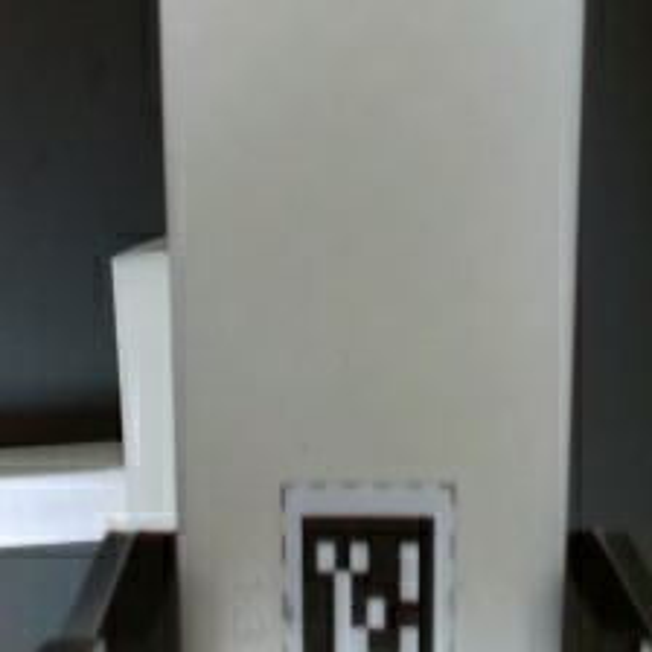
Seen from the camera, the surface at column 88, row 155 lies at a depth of 0.246 m.
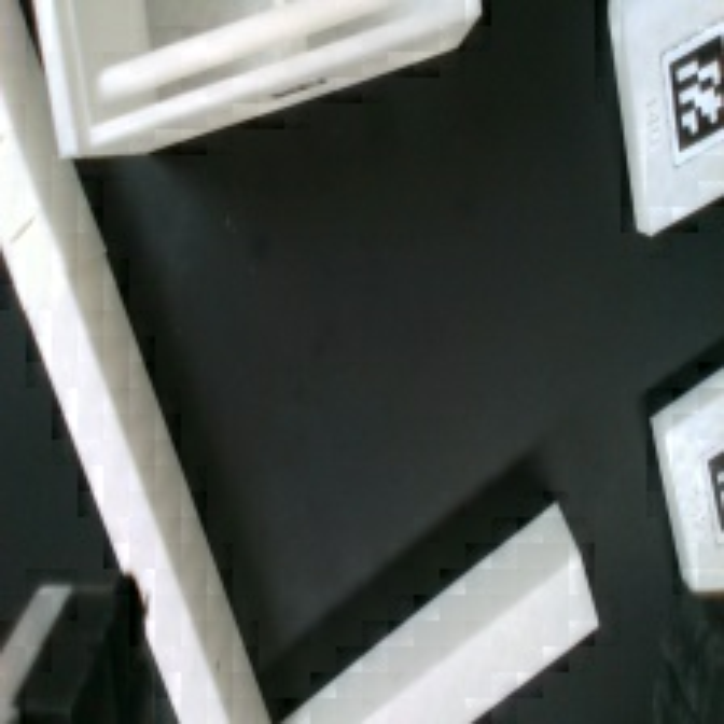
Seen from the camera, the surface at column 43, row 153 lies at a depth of 0.208 m.
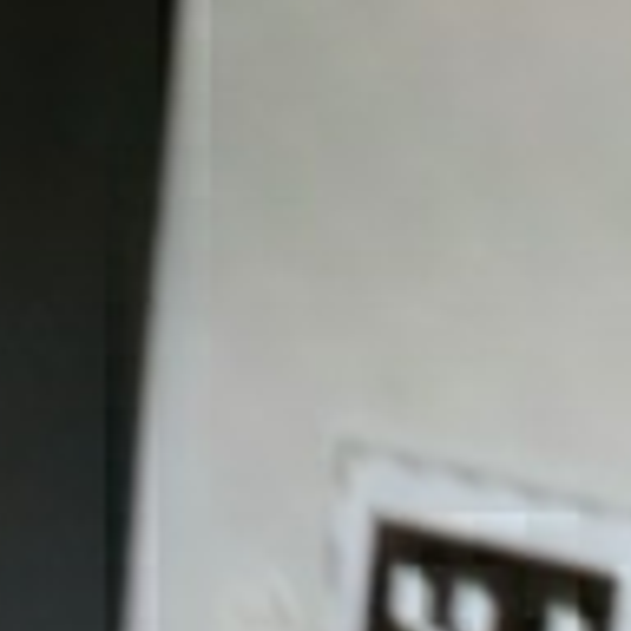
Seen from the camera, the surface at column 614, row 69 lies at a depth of 0.082 m.
